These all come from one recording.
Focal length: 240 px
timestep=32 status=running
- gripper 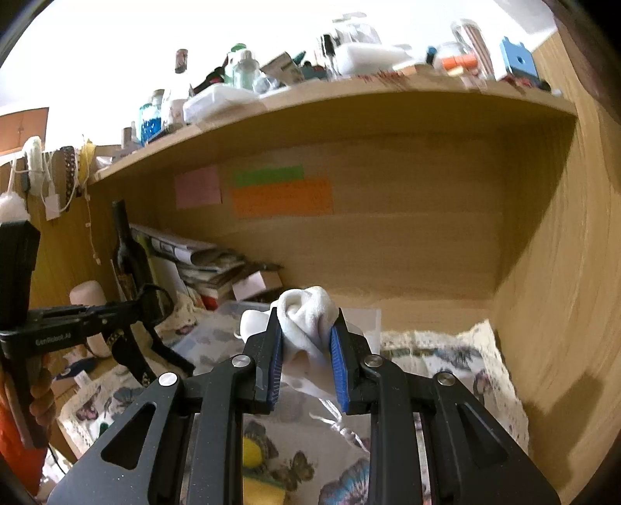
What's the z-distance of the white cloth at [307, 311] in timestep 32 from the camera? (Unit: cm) approximately 10.7 centimeters
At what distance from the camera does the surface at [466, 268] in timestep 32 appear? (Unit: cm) approximately 36.0 centimeters
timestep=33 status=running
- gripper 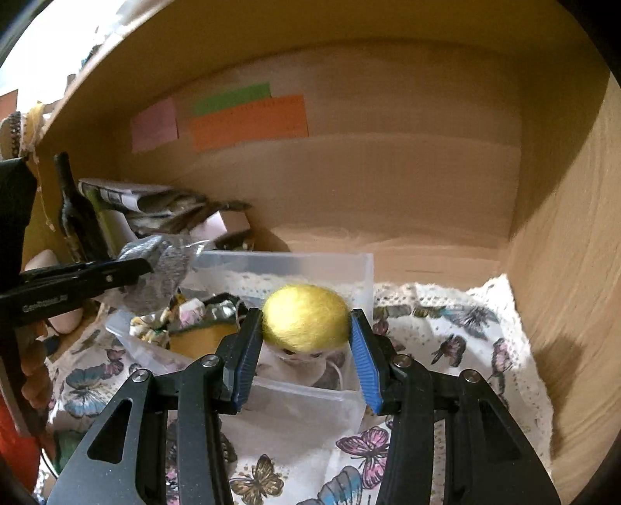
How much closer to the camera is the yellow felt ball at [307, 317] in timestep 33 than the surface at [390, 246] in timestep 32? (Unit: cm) 29.7 centimeters
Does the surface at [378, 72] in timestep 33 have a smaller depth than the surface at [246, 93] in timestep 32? no
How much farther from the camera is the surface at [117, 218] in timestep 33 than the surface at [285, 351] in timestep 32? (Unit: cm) 20.6 centimeters
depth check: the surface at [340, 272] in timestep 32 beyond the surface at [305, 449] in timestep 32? yes
